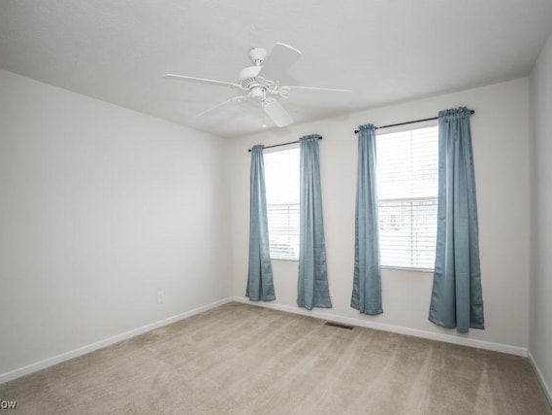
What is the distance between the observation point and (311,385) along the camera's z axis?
2.32 metres

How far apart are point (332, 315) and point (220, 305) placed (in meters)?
1.74

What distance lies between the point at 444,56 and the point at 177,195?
11.0 ft

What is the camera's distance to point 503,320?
2823 millimetres

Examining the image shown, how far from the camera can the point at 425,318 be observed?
320cm

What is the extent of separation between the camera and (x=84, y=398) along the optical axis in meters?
2.16

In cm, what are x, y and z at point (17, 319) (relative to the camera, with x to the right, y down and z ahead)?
(-224, 97, 247)

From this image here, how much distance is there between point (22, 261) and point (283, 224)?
9.71ft

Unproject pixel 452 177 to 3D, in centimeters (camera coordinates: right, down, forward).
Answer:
(179, -31, 295)

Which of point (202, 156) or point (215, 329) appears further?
point (202, 156)

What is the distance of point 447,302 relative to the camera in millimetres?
2960

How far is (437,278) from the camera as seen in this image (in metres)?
3.07

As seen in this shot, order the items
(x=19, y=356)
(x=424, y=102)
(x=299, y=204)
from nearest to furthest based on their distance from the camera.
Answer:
1. (x=19, y=356)
2. (x=424, y=102)
3. (x=299, y=204)

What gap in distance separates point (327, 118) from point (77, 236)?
321cm

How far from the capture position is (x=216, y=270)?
4511 mm

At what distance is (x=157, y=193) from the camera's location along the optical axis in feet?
12.1

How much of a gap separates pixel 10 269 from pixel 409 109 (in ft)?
13.9

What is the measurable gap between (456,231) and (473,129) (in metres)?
1.06

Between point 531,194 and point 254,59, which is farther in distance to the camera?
point 531,194

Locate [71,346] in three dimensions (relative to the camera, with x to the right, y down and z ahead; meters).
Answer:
(-2.00, 1.36, 2.80)

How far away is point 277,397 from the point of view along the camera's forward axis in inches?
85.3

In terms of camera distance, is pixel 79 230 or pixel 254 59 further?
pixel 79 230

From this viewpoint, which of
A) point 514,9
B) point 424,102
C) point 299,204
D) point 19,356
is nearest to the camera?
point 514,9
